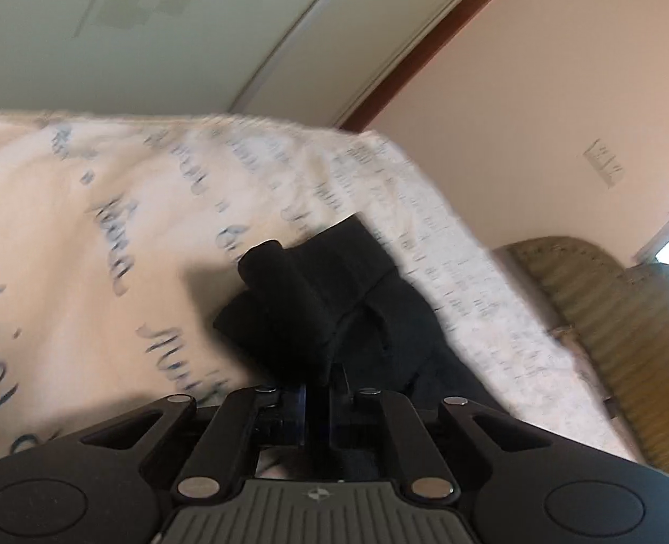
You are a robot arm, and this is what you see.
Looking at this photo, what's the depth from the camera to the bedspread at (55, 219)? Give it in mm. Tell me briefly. Maybe 130 millimetres.
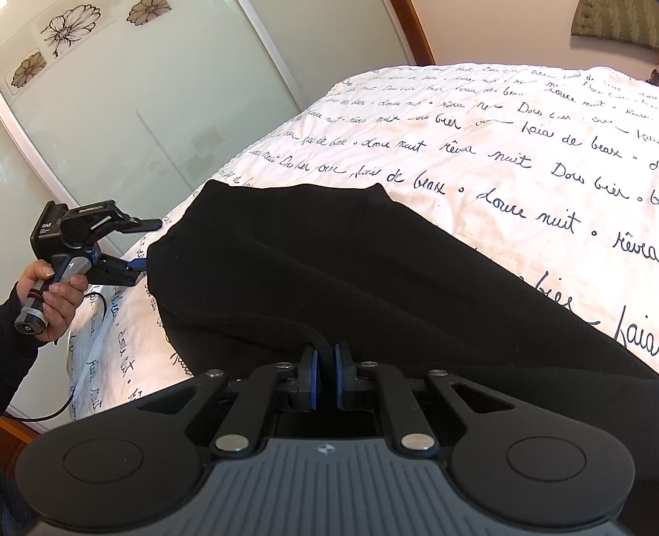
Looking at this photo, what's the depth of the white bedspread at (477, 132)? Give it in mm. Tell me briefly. Maybe 309 millimetres.
